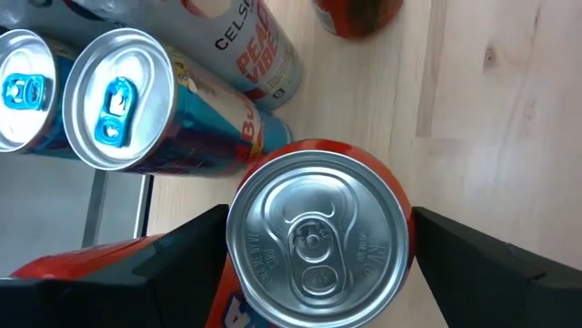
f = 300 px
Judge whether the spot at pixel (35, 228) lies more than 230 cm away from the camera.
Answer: No
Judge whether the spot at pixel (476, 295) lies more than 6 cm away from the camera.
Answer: Yes
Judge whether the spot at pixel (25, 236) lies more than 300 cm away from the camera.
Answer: No
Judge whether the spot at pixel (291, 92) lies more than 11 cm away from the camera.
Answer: Yes
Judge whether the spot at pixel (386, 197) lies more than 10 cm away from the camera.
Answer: No
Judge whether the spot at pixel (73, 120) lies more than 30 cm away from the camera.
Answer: No
